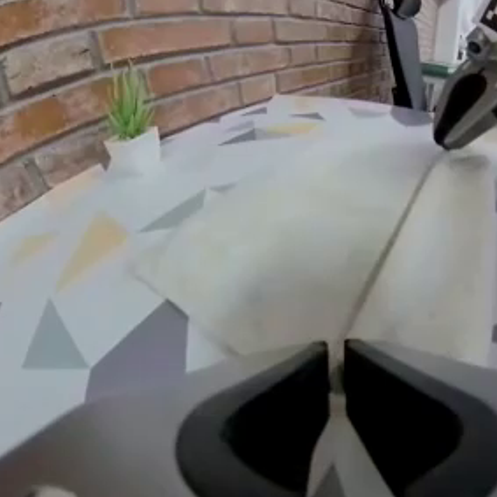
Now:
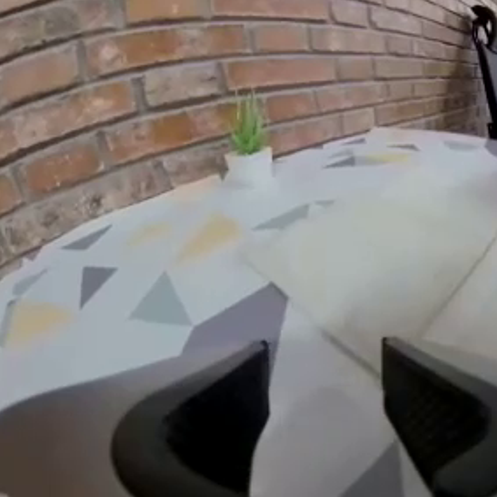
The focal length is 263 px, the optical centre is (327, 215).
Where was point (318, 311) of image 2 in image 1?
[223, 327]
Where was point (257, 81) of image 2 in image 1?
[138, 50]
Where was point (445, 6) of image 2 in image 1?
out of view
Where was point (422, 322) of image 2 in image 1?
[343, 320]
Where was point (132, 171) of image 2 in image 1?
[2, 175]
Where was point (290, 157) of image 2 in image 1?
[181, 135]
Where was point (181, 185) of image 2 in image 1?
[59, 183]
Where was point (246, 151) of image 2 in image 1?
[128, 135]
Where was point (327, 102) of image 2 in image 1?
[222, 70]
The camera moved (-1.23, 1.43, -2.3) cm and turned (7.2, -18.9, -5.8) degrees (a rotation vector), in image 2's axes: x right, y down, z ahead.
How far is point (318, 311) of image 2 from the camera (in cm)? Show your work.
Match in image 1: (223, 327)
Lens distortion: too large to triangulate
Estimated depth ≈ 15.9 cm
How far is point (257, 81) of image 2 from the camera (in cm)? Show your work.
Match in image 1: (138, 50)
Lens distortion: too large to triangulate
Estimated depth ≈ 40.0 cm
